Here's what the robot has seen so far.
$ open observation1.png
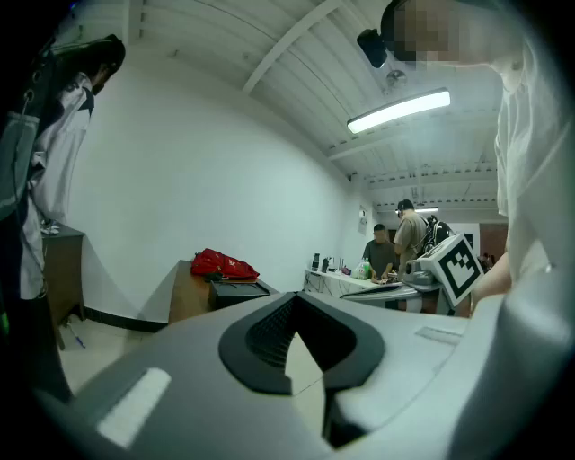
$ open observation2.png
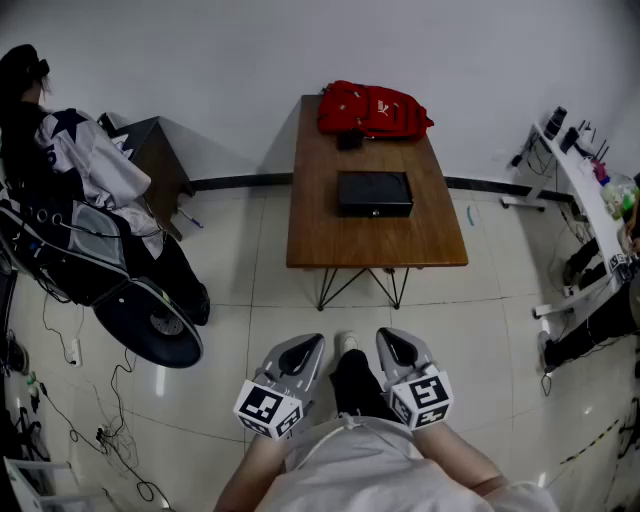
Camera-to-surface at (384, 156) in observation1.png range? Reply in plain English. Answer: Its depth is about 2.04 metres.
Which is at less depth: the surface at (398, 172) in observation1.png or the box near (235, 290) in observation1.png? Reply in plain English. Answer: The box near (235, 290) in observation1.png.
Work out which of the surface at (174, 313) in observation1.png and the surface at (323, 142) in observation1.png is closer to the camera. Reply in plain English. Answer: Should be the surface at (174, 313) in observation1.png.
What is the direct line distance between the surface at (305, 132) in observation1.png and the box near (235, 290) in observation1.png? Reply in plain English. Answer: Roughly 2.35 metres.
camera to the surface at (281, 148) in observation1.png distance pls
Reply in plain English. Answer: Close to 1.61 metres.
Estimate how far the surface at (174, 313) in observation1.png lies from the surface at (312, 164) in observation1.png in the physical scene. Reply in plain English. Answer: Close to 2.23 metres.
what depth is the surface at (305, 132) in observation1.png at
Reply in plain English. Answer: Somewhere near 1.92 metres.
